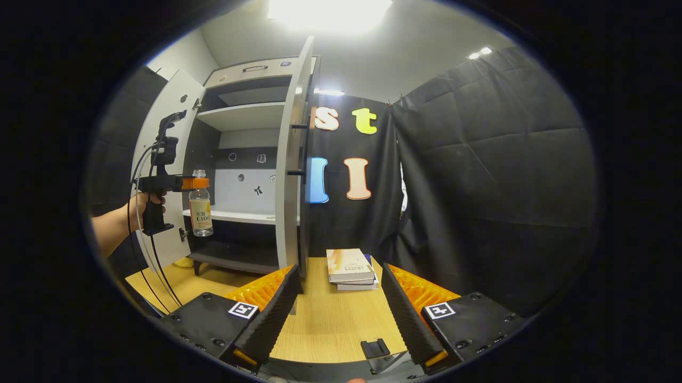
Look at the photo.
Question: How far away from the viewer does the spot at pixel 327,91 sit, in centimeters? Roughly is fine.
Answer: 122

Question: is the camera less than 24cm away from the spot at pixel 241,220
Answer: no

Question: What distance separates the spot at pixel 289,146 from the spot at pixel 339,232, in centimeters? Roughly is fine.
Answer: 86

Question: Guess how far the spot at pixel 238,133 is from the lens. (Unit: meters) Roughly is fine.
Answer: 0.71

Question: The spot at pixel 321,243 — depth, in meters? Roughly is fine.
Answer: 1.04

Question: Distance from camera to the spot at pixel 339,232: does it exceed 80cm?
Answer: yes

